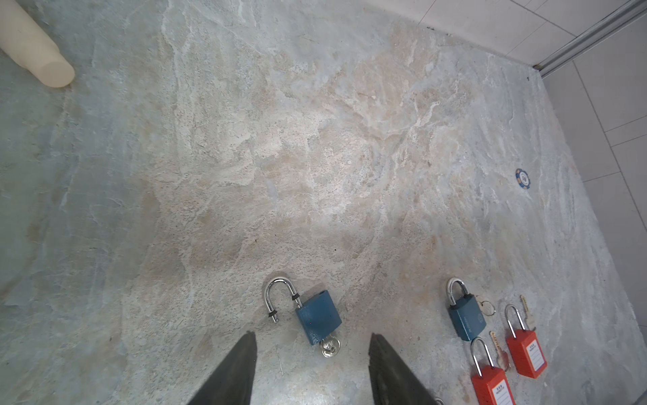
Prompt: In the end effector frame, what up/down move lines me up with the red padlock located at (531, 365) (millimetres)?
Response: down: 222 mm

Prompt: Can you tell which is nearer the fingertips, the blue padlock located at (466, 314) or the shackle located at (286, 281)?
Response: the shackle

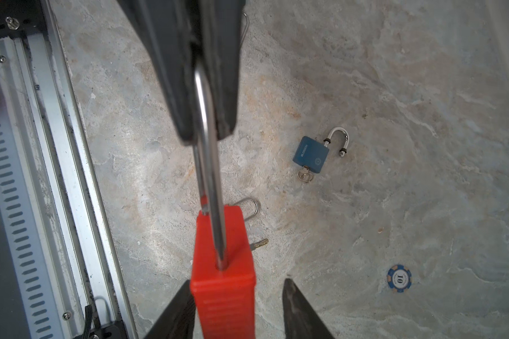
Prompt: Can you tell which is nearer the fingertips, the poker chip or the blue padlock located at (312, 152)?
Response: the blue padlock

